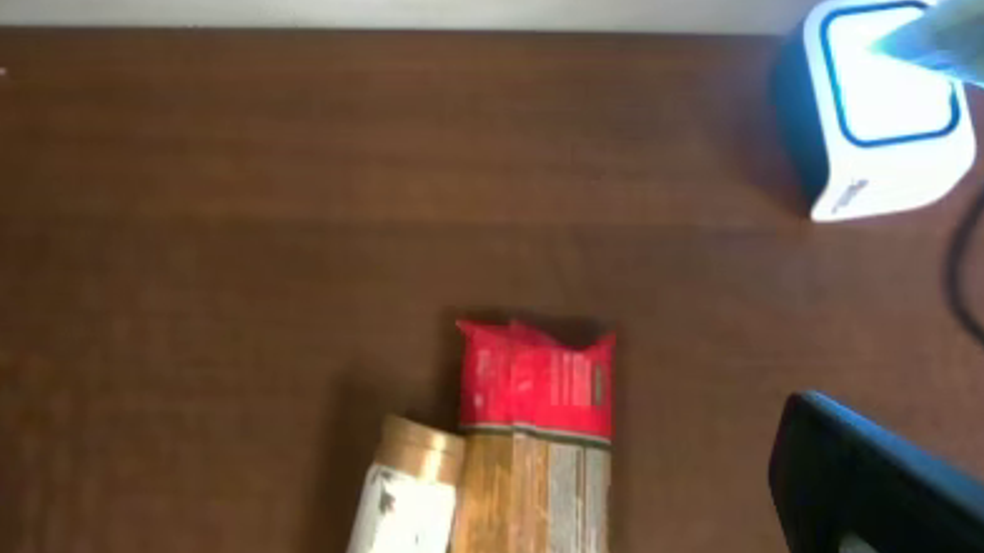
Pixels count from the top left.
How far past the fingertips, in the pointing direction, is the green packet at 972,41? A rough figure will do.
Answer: It's 0.30 m.
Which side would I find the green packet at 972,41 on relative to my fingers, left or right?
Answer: Confirmed: right.
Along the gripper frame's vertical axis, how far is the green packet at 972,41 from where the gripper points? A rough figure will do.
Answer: Shift 0.05 m down.
